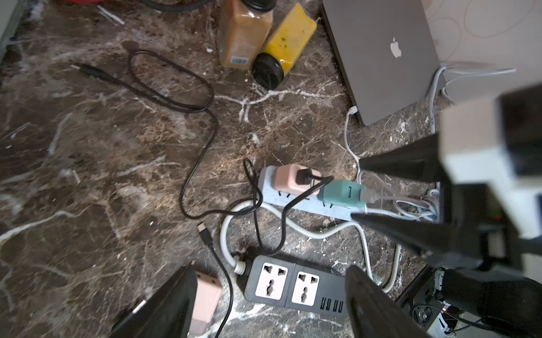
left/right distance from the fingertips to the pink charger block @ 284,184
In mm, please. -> 17 millimeters to the right.
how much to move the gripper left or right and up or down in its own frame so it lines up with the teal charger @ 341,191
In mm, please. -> 85 millimeters to the right; 33 millimeters down.
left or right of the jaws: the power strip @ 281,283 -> Right.
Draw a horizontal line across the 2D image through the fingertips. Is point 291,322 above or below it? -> Below.
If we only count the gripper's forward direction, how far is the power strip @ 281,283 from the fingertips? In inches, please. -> 3.2 inches.
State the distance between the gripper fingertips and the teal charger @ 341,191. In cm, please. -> 15.2 centimeters.
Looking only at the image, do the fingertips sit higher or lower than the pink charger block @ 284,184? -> Lower.
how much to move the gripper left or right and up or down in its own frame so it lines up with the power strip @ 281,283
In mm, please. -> 15 millimeters to the right; 128 millimeters down.
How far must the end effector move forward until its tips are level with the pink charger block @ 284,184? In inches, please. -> 4.2 inches.
